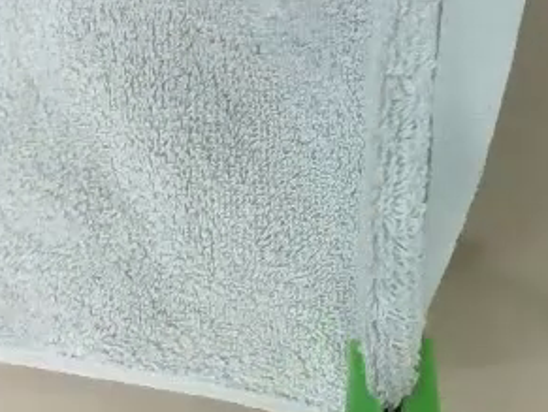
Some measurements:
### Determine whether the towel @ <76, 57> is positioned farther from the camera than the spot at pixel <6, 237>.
No

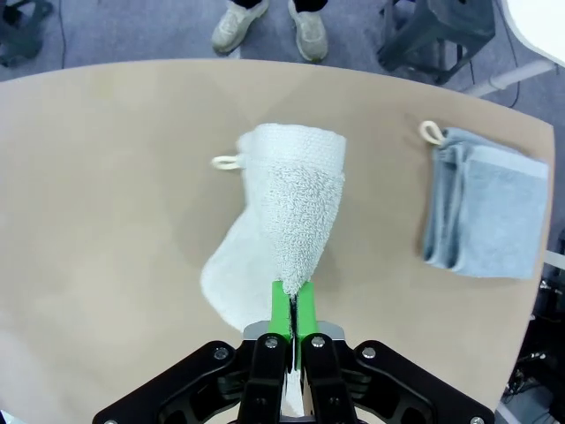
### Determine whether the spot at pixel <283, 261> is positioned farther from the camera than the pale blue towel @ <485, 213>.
No

